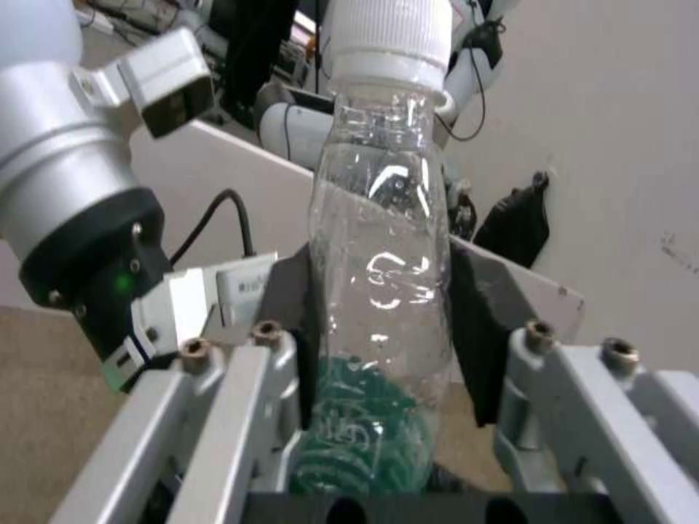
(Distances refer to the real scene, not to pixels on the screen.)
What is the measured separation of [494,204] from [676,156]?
0.720 m

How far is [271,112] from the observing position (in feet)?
3.626

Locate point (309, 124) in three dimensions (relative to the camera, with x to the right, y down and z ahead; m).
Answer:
(-0.132, -0.337, 1.129)

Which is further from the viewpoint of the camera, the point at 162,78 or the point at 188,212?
the point at 188,212

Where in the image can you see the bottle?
(378, 240)

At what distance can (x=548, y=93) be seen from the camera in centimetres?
168.9

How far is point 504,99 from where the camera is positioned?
1899mm

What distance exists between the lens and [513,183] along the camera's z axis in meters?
1.765

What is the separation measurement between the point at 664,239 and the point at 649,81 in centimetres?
47.1

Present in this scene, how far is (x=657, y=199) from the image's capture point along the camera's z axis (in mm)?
1252

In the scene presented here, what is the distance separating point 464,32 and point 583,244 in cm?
81.6

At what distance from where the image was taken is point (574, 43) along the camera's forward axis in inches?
63.66

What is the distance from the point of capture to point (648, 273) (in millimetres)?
1236

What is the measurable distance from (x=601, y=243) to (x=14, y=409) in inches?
69.60

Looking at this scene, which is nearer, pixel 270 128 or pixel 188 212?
pixel 188 212

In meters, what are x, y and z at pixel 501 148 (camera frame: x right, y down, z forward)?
(0.798, -0.460, 1.866)

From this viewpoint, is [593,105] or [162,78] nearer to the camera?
[162,78]

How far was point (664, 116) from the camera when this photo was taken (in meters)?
1.277
